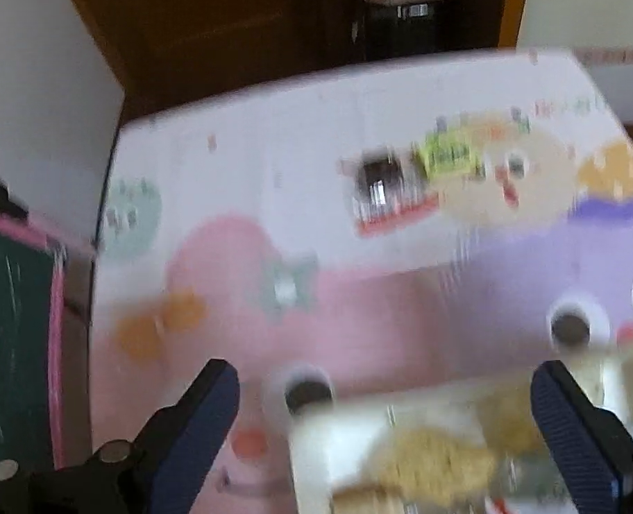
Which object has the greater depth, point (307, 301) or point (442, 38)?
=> Point (442, 38).
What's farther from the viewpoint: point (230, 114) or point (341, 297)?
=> Point (230, 114).
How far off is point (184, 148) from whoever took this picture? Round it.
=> 51 cm.
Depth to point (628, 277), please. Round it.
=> 34 cm.
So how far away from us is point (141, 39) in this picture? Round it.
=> 137 cm.
